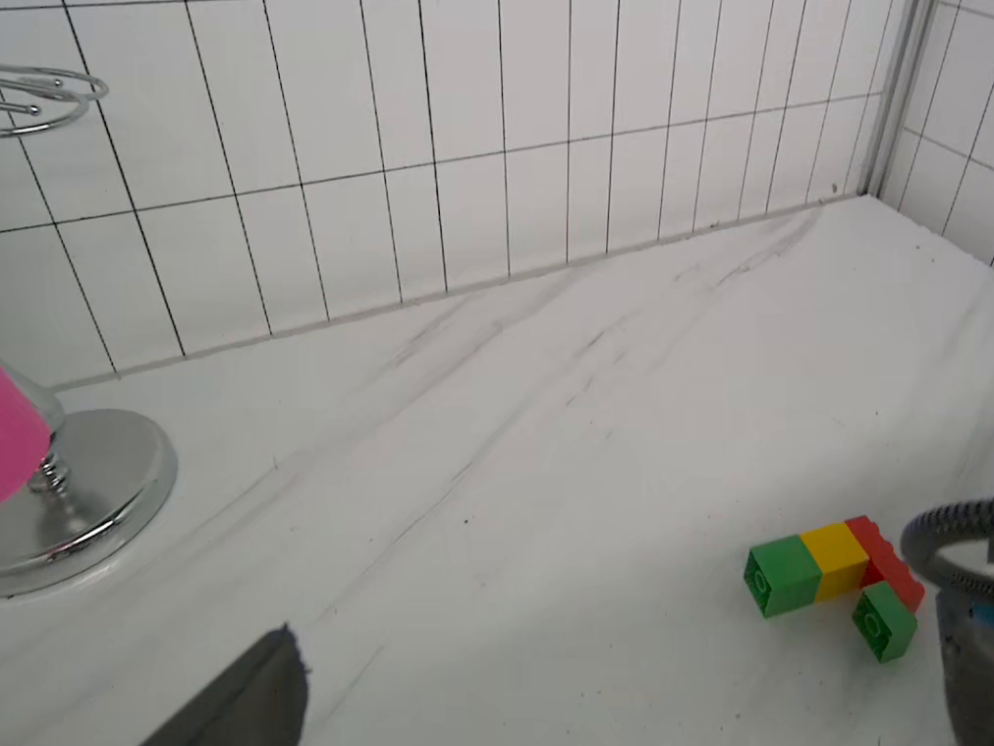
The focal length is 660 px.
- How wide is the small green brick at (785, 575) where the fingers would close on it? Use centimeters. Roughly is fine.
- Around 5 cm
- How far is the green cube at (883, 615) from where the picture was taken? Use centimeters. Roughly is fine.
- Around 41 cm
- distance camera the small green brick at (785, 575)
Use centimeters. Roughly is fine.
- Around 43 cm
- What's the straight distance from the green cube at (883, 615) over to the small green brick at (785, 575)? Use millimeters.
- Around 61 mm
